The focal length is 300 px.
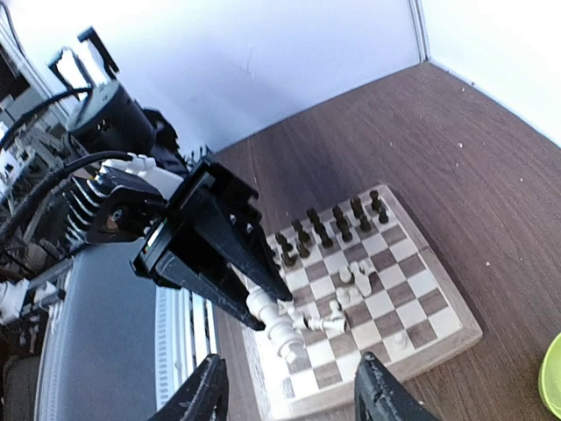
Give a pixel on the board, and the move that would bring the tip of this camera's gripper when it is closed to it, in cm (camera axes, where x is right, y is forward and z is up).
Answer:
[411, 289], offset (15.9, 25.4, -4.9)

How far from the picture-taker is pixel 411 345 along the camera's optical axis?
0.303 meters

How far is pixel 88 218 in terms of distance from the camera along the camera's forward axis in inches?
4.47

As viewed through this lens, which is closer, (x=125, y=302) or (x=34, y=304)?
(x=125, y=302)

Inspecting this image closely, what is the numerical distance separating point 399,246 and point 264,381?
25.7cm

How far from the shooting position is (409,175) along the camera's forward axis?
0.495 meters

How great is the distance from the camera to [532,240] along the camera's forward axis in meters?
0.328

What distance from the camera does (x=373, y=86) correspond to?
28.67 inches

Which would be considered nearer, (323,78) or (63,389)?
(63,389)

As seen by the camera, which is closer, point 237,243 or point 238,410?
point 237,243

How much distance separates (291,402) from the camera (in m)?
0.309

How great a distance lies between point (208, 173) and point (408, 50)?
2.773 feet

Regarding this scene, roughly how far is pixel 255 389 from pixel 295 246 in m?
0.223

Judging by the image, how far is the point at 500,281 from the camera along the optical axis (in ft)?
1.049

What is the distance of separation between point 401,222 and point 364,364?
0.361m

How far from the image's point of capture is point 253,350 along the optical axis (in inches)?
14.67

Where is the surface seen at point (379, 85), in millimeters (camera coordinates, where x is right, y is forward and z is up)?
(250, 721, 326)

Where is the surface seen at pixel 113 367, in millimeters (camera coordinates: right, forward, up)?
(-333, 455, -310)
